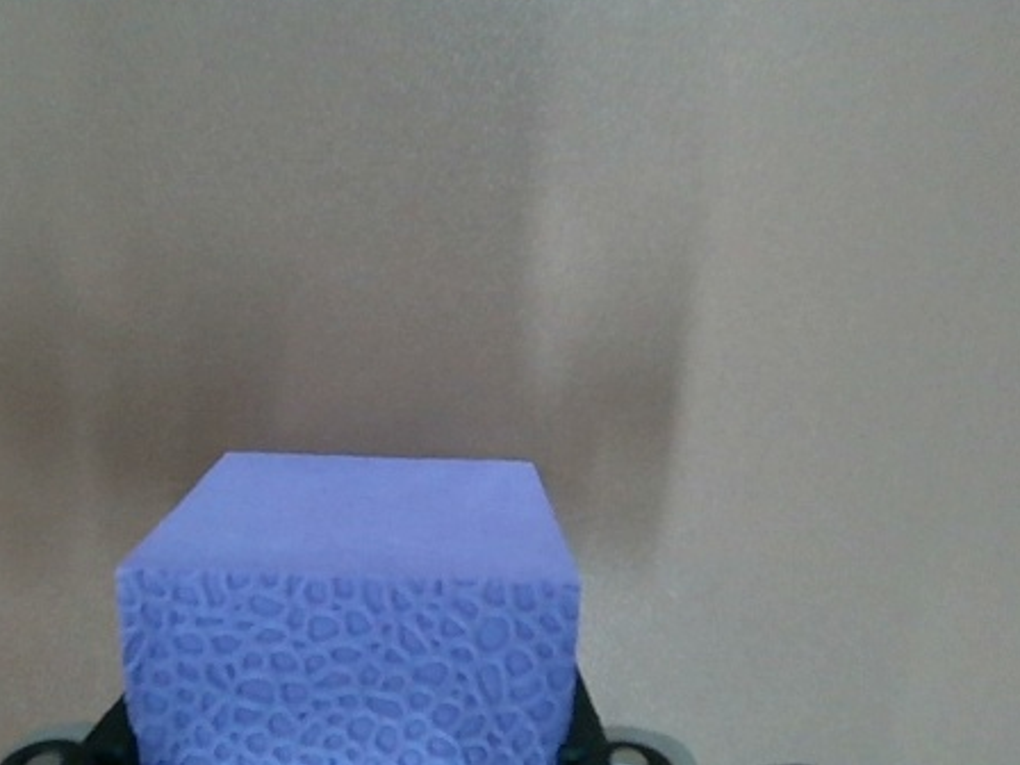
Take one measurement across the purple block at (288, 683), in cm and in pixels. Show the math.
Physical size ≈ 5.8 cm
Opposite edges: (128, 683), (572, 683)
Size in pixels = 572 − 128 = 444 px
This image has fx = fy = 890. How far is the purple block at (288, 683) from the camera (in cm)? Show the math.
Distance from the camera = focal length × physical size / size in pixels = 890 × 5.8 / 444 = 11.6 cm
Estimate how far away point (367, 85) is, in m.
0.161
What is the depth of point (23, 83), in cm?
16.0
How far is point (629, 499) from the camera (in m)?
0.171
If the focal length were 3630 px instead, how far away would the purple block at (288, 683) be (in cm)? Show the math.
Distance from the camera = focal length × physical size / size in pixels = 3630 × 5.8 / 444 = 47.4 cm
